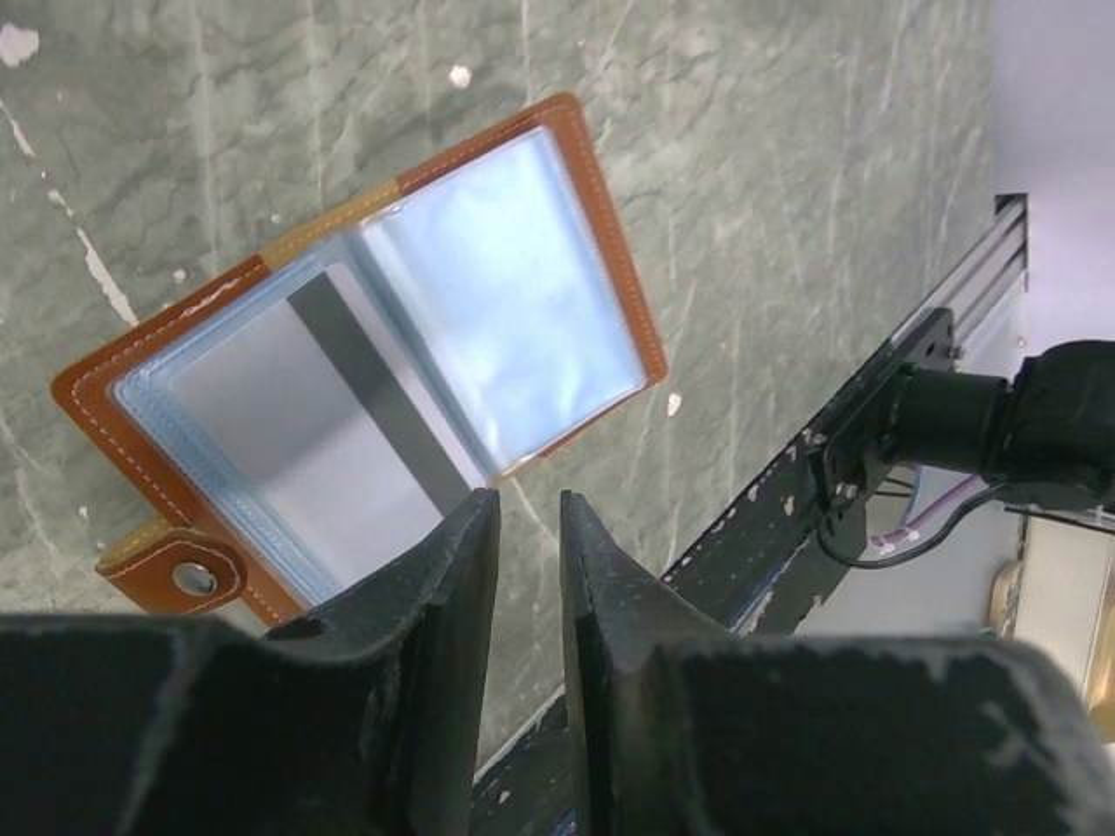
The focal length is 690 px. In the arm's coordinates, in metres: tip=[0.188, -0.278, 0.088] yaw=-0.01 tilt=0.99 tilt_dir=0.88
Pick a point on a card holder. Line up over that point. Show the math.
Card holder: at (420, 340)
Spot straight below the gripper: (398, 457)
Error right in the image ≈ 0.009 m
Error up in the image ≈ 0.034 m
Image right, in the arm's axes = (cos(yaw), sin(yaw)) = (cos(-0.01), sin(-0.01)) = (1.000, -0.010)
Image up, in the arm's axes = (-sin(yaw), cos(yaw)) = (0.010, 1.000)
Move = error right × image right + error up × image up = 0.009 × (1.000, -0.010) + 0.034 × (0.010, 1.000) = (0.009, 0.034) m
New position = tip + move = (0.188, -0.278) + (0.009, 0.034) = (0.197, -0.244) m
Distance to move = √(0.009² + 0.034²) = 0.035 m
Lined up before the move (within 0.02 m)? 0.035 ≥ 0.02, so no
